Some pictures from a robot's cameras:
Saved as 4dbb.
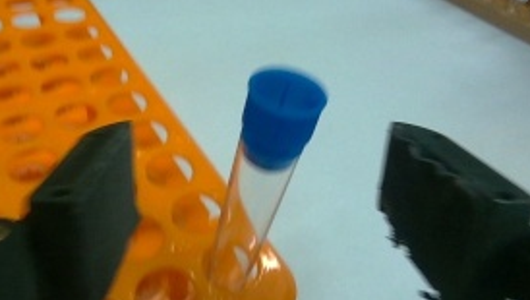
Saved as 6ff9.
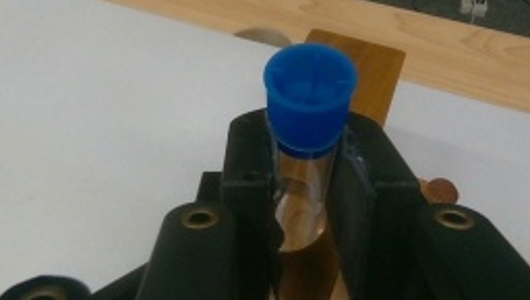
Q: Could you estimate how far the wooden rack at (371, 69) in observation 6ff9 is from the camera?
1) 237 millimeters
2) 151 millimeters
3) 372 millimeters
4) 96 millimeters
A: 2
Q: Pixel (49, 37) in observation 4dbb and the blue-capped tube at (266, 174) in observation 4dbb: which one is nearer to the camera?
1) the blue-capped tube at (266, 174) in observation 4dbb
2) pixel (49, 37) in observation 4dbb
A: 1
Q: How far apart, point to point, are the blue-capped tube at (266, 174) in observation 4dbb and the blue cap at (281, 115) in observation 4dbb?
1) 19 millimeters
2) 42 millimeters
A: 1
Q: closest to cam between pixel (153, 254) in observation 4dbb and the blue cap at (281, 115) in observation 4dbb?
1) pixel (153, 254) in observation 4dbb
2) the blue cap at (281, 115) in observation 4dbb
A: 2
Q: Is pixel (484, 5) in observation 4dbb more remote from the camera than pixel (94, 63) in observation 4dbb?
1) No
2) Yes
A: 2
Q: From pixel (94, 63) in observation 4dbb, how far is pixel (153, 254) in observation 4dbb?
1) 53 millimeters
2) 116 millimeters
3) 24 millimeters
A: 2
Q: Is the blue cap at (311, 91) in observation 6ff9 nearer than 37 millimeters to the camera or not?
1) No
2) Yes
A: 1
